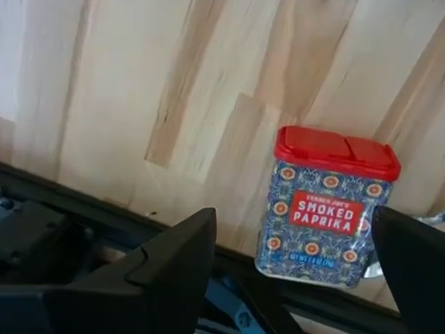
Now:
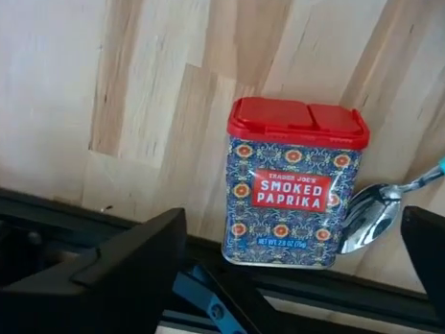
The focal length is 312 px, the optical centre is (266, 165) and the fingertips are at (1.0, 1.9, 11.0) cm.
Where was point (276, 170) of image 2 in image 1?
[314, 193]
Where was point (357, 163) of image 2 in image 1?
[387, 193]
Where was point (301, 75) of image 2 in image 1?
[339, 110]
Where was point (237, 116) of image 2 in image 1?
[283, 142]
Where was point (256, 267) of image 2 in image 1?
[285, 280]
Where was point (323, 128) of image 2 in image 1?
[359, 159]
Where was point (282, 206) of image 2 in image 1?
[315, 226]
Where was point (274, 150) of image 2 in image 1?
[315, 174]
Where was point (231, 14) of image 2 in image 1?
[284, 55]
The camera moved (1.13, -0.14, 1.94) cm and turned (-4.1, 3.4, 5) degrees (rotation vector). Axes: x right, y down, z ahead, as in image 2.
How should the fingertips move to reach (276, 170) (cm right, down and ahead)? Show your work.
Match in image 1: (314, 193)
Lens distortion: small
Corrected for the turn = (314, 193) rotated by (4.1, -3.4, -5) degrees = (296, 167)
Disparity in x = 296 - 276 = 20 px
Pixels from centre = 296 - 266 = 30 px
Depth = (focal length * move right - pixels from centre * move ahead) / disparity = (312 * 1.13 - 30 * 1.94) / 20 = (352.56 - 58.2) / 20 = 294.36 / 20 = 14.7 cm
Right of the camera = (x - centre x) * depth / focal length = (276 - 266) * 14.7 / 312 = 0.5 cm
Down from the camera = (y - centre y) * depth / focal length = (170 - 165) * 14.7 / 312 = 0.2 cm
From the fingertips = (right, down, depth) - fingertips = (0.5, 0.2, 14.7) - (1.0, 1.9, 11.0) = (-0.5, -1.7, 3.7) cm
Between the fingers? no
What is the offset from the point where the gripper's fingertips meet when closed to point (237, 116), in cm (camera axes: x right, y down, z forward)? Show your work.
Match in image 1: (283, 142)
Lens distortion: small
Corrected for the turn = (283, 142) rotated by (4.1, -3.4, -5) degrees = (261, 119)
Disparity in x = 261 - 237 = 24 px
Pixels from centre = 261 - 266 = -5 px
Depth = (focal length * move right - pixels from centre * move ahead) / disparity = (312 * 1.13 - (-5) * 1.94) / 24 = (352.56 - (-9.7)) / 24 = 362.26 / 24 = 15.1 cm
Right of the camera = (x - centre x) * depth / focal length = (237 - 266) * 15.1 / 312 = -1.4 cm
Down from the camera = (y - centre y) * depth / focal length = (116 - 165) * 15.1 / 312 = -2.4 cm
From the fingertips = (right, down, depth) - fingertips = (-1.4, -2.4, 15.1) - (1.0, 1.9, 11.0) = (-2.4, -4.3, 4.1) cm
Between the fingers? no
